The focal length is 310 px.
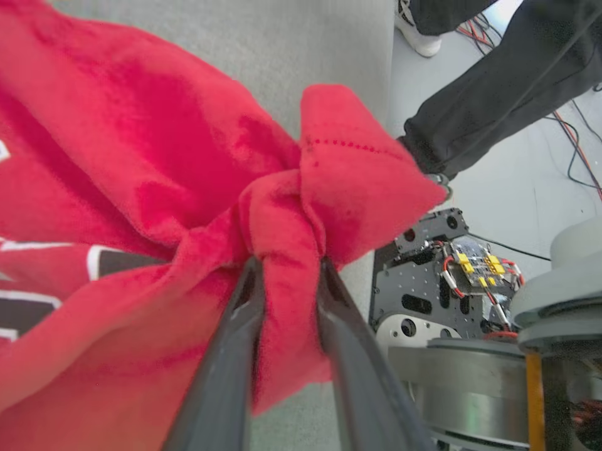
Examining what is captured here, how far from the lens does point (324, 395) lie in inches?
7.23

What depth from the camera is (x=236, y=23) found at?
20.7cm

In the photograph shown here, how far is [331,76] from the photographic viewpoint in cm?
24.7

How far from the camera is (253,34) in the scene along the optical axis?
213 millimetres
